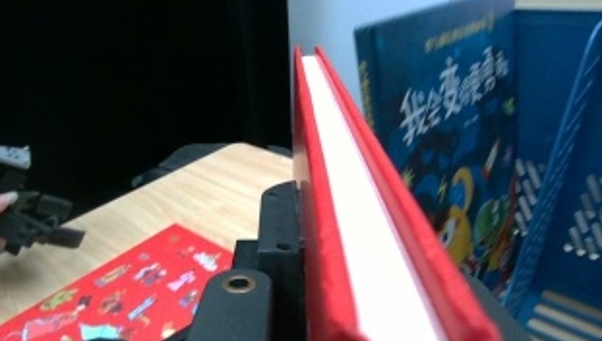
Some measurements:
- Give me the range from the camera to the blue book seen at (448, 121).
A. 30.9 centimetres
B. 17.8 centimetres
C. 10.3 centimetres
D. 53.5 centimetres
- A.
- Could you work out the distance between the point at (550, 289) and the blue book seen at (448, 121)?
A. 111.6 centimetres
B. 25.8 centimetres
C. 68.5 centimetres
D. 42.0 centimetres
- B.
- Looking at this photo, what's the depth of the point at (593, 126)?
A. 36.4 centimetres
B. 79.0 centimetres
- A.
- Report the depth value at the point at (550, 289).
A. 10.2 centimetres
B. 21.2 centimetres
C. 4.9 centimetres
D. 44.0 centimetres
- D.
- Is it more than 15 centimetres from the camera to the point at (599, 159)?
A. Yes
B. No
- A.
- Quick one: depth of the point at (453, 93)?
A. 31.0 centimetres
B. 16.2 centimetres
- A.
